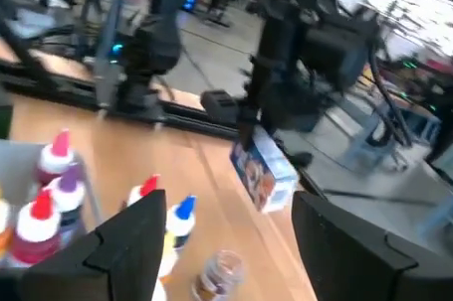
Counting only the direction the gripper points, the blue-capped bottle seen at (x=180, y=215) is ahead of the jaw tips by 16.4 centimetres.
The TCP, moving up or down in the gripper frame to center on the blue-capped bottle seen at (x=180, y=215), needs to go 10.7 centimetres down.
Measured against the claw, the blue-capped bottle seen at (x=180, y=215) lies left.
